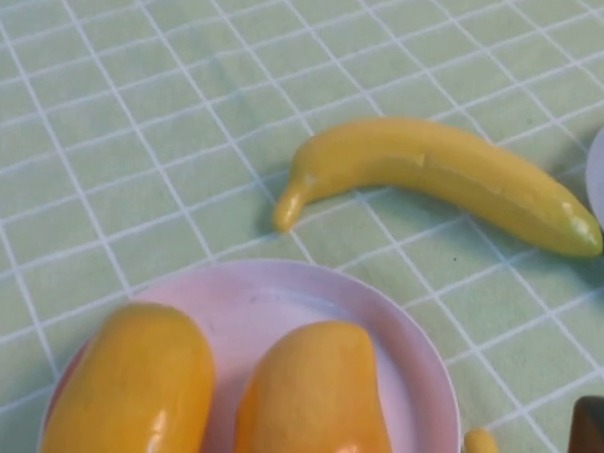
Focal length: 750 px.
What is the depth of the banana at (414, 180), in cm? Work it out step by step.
Physical size ≈ 15.5 cm
Opposite edges: (291, 170), (572, 193)
Size in the image = √((572 - 291)² + (193 - 170)²) = 282 px
Distance = focal length × physical size / size in the image = 750 × 15.5 / 282 = 41.2 cm
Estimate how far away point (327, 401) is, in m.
0.295
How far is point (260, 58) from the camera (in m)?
0.531
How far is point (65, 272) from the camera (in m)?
0.410
